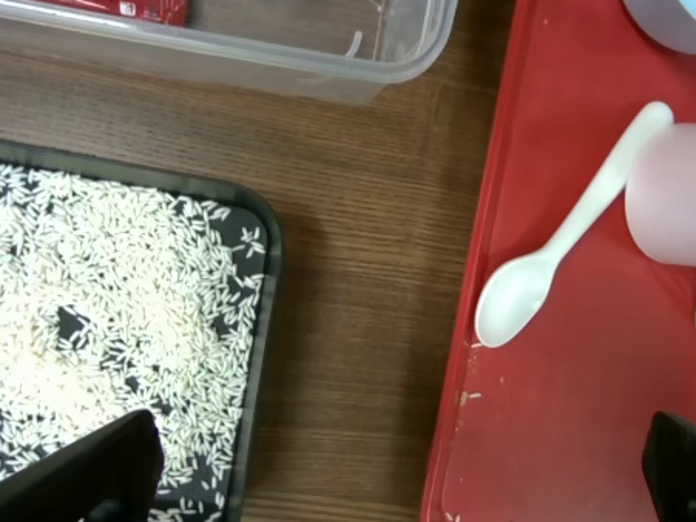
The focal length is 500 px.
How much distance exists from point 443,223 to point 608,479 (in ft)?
0.588

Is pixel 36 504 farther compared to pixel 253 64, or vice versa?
pixel 253 64

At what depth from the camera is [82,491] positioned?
7.8cm

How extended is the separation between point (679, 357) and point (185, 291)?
0.896 ft

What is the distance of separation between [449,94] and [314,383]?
0.535 ft

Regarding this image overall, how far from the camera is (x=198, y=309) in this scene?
24.9 centimetres

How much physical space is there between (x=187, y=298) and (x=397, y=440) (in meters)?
0.130

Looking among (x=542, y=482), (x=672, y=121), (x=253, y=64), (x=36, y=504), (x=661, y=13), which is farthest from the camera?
(x=542, y=482)

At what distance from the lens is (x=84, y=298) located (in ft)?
0.805

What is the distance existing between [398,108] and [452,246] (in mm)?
75

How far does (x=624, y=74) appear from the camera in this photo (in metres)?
0.253

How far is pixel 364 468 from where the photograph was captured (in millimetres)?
267

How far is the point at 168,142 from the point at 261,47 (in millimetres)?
112

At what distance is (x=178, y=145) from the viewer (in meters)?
0.245

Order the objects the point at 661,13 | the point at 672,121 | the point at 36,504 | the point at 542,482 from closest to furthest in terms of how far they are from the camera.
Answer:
the point at 36,504, the point at 661,13, the point at 672,121, the point at 542,482

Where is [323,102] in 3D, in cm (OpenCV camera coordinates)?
(-1.2, -7.7, 24.7)

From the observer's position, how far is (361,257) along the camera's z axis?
256 mm

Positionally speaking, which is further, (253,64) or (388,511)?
(388,511)

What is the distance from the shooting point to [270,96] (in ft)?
0.805

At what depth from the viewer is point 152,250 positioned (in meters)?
0.245

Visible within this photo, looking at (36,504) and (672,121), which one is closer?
(36,504)

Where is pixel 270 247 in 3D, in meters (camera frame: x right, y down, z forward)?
(-0.036, -0.006, 0.248)

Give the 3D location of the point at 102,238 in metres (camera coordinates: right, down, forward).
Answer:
(-0.111, -0.010, 0.243)
